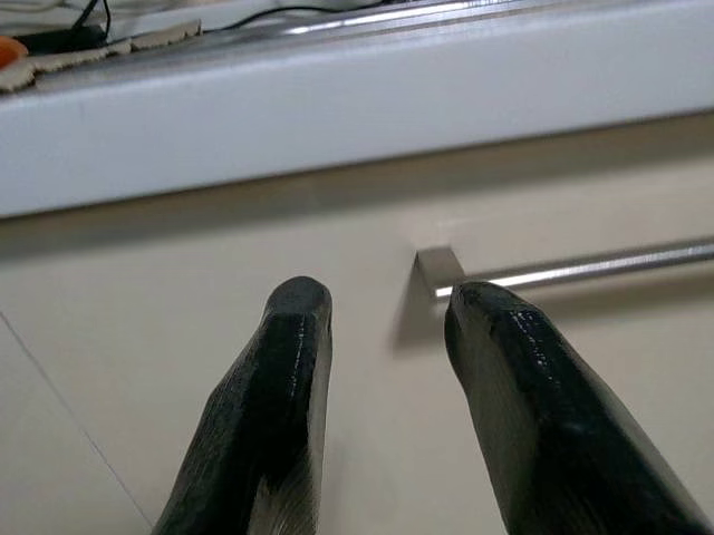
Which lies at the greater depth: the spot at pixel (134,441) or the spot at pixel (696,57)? The spot at pixel (134,441), it's more distant.
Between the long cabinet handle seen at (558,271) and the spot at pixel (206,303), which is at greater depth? Probably the spot at pixel (206,303).
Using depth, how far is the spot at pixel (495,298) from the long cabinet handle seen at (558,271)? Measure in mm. It comes to 102 millimetres.
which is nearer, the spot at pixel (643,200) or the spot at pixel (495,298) The spot at pixel (495,298) is closer.
